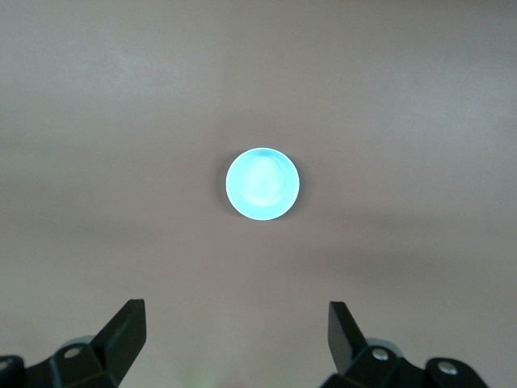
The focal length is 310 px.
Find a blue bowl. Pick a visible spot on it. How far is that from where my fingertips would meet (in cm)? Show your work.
Where the fingertips would meet: pixel (239, 309), depth ≈ 16.4 cm
Blue bowl: pixel (262, 179), depth ≈ 54.1 cm
Ahead = object depth - fingertip depth = 54.1 - 16.4 = 37.7 cm
Right of the fingertips ≈ 1.5 cm
Down from the fingertips ≈ -8.6 cm
Distance = √(ahead² + right² + down²) = √(37.7² + 1.5² + (-8.6)²) = 38.7 cm
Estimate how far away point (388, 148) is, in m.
0.532
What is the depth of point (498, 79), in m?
0.508
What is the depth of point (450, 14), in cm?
49.1
